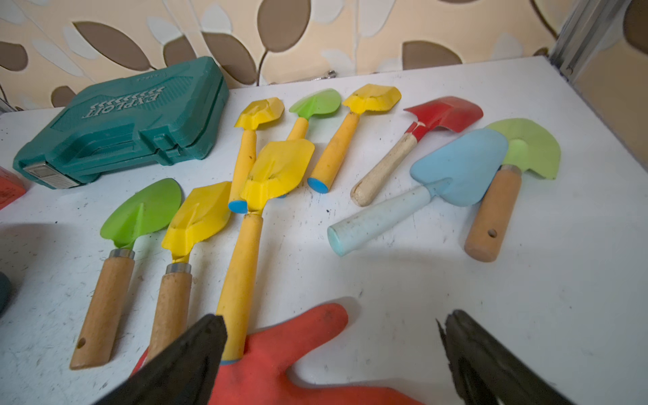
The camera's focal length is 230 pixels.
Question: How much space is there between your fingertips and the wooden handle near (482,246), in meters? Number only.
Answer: 0.140

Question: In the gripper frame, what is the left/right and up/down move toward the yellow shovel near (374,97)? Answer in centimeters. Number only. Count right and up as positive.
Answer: 5.5, 6.5

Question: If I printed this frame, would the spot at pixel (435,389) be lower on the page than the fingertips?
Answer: yes

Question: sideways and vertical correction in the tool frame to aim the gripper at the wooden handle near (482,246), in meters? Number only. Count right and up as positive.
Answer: 0.115, -0.020

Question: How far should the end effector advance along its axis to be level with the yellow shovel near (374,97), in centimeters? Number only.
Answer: 24.6

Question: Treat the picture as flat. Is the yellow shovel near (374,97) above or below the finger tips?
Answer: above

